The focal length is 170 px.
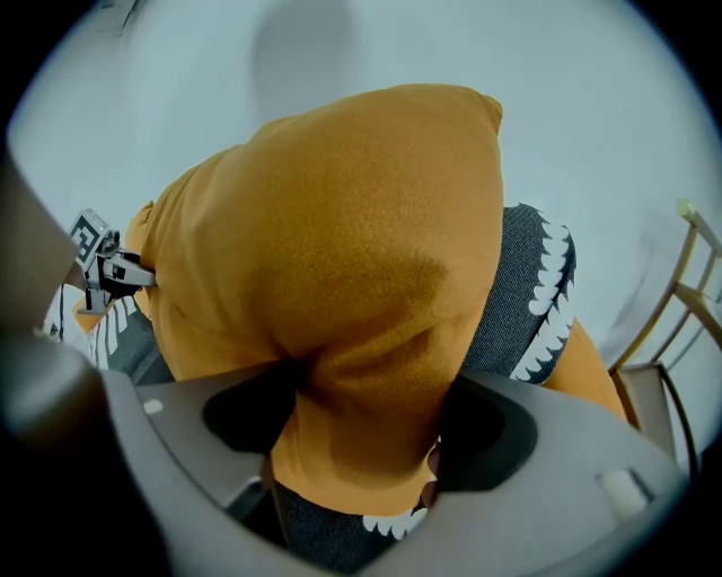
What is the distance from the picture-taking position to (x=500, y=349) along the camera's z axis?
167mm

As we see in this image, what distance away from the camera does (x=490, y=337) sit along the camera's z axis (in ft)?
0.56

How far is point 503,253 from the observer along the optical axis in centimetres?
15.2
